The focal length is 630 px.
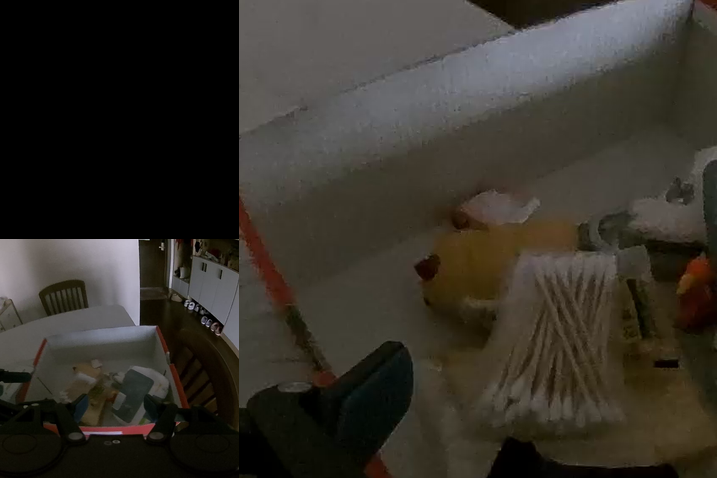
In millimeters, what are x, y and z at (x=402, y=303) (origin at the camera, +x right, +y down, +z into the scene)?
(-38, 32, 319)

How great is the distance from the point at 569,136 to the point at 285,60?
0.744ft

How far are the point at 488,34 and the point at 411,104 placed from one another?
212 millimetres

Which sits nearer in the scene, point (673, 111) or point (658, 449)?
point (658, 449)

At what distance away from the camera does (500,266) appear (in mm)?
291

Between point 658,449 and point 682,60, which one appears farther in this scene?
point 682,60

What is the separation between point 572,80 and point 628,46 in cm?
3.8

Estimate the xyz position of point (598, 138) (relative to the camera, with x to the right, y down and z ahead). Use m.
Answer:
(0.073, -0.061, 0.384)

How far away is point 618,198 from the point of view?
37.1cm

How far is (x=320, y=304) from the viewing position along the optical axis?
0.314 meters

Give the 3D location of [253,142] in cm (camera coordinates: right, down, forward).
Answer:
(-9.5, -3.9, 25.5)

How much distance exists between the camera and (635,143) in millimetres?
394

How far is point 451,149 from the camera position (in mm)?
324

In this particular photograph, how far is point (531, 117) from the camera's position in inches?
13.41

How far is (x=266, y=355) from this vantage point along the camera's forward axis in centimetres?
30.1

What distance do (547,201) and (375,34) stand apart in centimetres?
20.8

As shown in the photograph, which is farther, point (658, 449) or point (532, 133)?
point (532, 133)

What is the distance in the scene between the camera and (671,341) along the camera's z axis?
27.3 centimetres

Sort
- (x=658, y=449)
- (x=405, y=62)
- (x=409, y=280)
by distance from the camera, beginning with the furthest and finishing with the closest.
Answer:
1. (x=405, y=62)
2. (x=409, y=280)
3. (x=658, y=449)

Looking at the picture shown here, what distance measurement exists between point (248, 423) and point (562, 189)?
29.9 cm

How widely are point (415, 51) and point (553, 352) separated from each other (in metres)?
0.282

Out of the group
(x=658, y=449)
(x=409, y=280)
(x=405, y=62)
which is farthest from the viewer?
(x=405, y=62)

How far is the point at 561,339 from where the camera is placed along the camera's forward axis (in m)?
0.262
